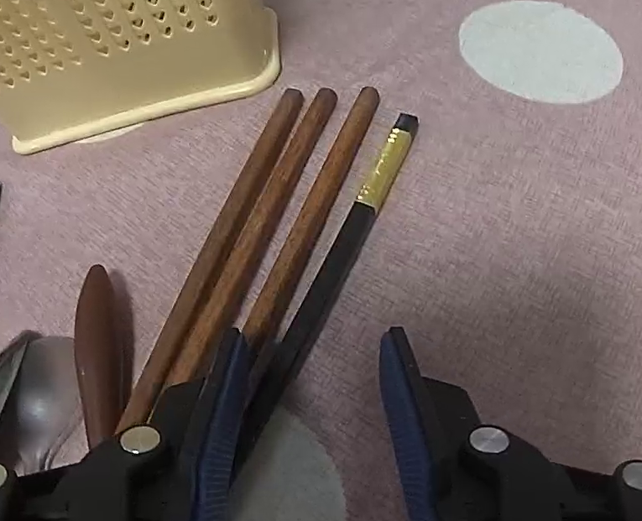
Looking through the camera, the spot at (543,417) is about 12.0 cm away.
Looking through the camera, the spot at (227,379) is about 10.0 cm away.
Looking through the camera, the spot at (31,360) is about 15.3 cm away.
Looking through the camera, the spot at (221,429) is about 9.0 cm away.
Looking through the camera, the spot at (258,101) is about 19.5 cm away.
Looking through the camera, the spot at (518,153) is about 16.1 cm away.
